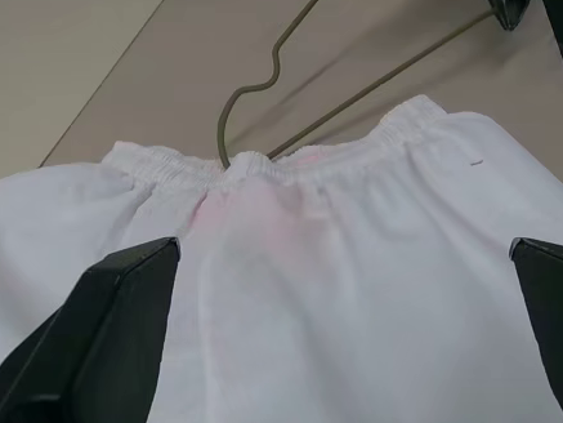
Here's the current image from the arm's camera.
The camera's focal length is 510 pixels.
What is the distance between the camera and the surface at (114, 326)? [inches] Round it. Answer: The depth is 3 in.
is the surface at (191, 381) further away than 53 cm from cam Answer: No
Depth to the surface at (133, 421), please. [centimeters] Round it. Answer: Close to 8 cm.
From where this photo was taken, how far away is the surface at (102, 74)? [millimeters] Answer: Approximately 501 mm.
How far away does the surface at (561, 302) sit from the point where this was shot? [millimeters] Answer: The depth is 86 mm.
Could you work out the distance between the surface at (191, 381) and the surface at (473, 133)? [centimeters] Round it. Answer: Close to 22 cm.
